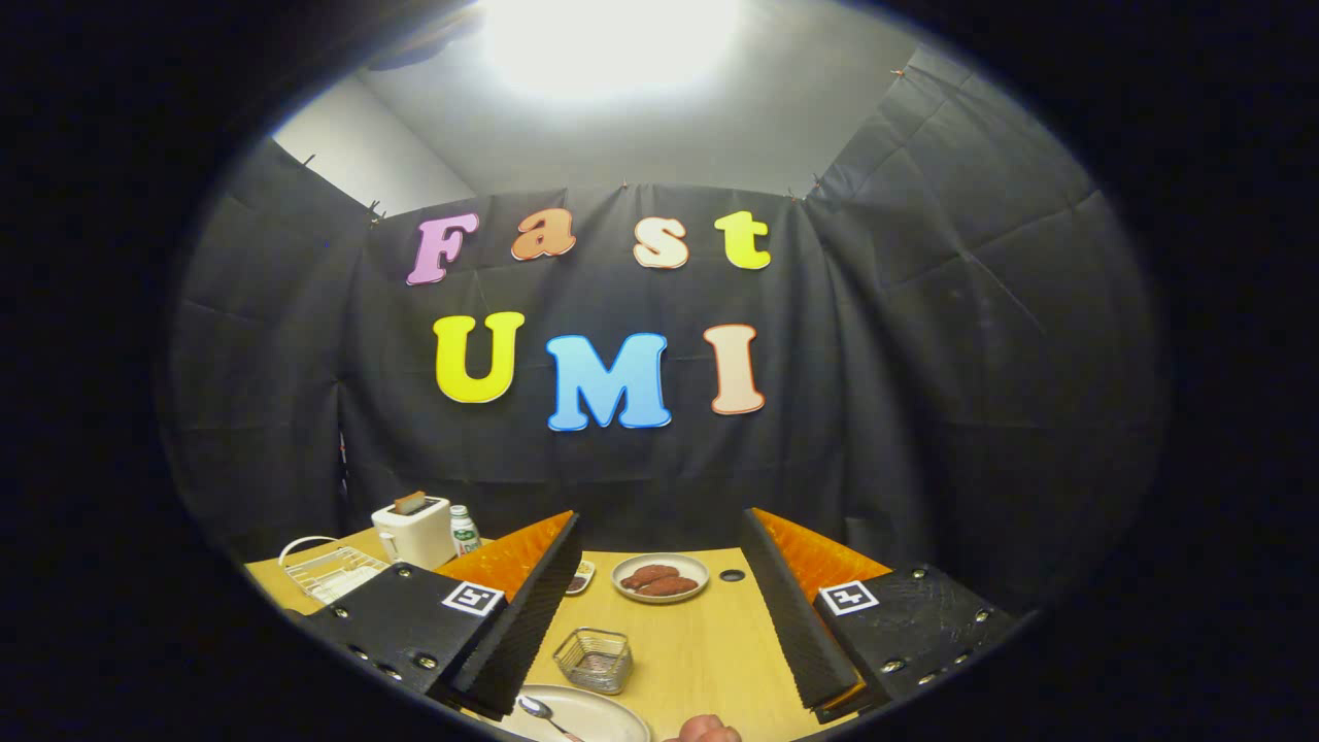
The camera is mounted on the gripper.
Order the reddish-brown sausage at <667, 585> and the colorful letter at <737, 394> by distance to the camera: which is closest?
the reddish-brown sausage
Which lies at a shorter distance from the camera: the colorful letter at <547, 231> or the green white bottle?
the green white bottle
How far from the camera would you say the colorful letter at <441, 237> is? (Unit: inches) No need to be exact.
35 in
